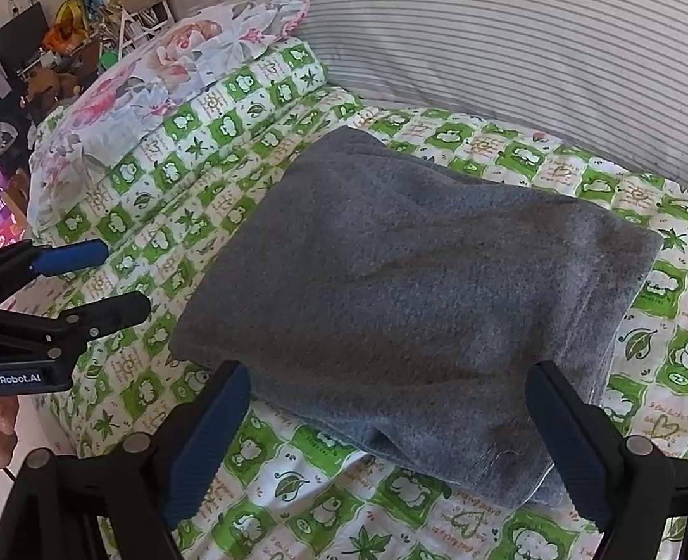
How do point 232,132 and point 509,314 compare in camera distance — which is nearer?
point 509,314

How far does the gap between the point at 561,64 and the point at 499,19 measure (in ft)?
0.262

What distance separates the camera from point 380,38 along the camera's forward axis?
439mm

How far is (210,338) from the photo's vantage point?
25.6 cm

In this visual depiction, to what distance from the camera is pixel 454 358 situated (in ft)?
0.593

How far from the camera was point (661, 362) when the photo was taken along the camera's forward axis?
16.6 centimetres

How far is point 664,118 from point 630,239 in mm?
208

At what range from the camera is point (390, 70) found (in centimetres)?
46.6

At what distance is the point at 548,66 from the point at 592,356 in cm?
31.5

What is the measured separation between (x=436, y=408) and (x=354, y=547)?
10.1 cm

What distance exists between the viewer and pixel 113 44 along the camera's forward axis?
4.039 feet

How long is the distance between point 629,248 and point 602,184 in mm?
130

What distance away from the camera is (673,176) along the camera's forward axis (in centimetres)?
27.8

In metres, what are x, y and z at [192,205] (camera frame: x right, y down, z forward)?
(-0.180, -0.084, 0.429)

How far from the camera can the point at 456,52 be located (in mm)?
377

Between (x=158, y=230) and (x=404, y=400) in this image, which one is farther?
(x=158, y=230)

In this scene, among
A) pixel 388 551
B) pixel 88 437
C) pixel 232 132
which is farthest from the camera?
pixel 232 132

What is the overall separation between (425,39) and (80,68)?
2.226 m

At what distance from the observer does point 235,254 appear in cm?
28.3

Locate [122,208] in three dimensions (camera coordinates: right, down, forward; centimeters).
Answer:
(-27.2, -8.1, 41.2)

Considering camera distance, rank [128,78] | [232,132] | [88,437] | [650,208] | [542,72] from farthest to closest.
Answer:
[232,132]
[128,78]
[542,72]
[88,437]
[650,208]

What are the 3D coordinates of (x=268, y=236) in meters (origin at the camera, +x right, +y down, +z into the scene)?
(-0.055, -0.031, 0.280)

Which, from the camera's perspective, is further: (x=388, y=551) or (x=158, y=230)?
(x=158, y=230)
